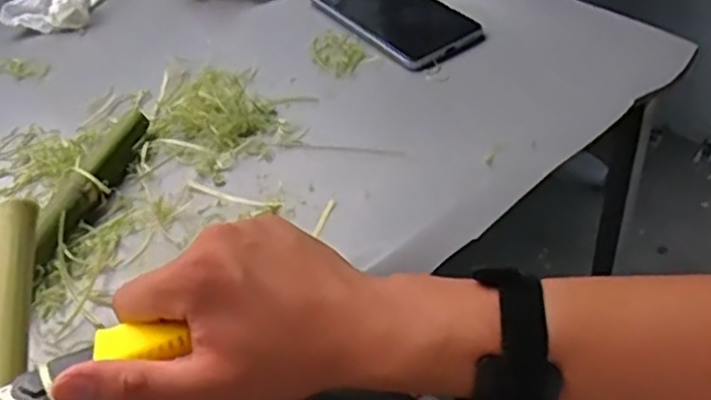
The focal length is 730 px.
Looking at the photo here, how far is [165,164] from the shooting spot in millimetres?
501

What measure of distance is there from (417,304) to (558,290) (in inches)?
2.55

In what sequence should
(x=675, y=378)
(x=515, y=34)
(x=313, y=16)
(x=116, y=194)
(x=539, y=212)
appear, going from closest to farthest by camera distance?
(x=675, y=378)
(x=116, y=194)
(x=515, y=34)
(x=313, y=16)
(x=539, y=212)

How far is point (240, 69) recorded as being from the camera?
0.59 metres

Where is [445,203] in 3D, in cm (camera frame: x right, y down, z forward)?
(5.4, 0.2, 43.6)

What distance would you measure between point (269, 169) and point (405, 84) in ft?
0.42

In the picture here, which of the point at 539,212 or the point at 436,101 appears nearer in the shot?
the point at 436,101

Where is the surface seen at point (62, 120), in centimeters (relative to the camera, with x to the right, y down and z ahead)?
(-22.2, -6.0, 55.7)

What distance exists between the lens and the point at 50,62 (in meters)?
0.62

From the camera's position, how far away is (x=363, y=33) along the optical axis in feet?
1.96

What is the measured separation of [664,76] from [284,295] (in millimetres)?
329

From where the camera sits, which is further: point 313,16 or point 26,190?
point 313,16

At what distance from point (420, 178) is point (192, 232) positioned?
5.73 inches

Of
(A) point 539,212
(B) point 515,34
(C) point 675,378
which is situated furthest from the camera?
(A) point 539,212

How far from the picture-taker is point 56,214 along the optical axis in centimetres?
44.2

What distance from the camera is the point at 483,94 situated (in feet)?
1.69

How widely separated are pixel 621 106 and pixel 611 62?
0.182 ft

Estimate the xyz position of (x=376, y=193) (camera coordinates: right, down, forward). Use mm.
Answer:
(13, -4, 458)

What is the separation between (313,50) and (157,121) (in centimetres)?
14.3

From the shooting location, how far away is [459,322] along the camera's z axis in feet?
1.06

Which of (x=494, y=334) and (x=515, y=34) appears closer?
(x=494, y=334)

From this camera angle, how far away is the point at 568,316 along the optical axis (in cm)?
31.8

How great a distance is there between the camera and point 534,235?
1495 mm
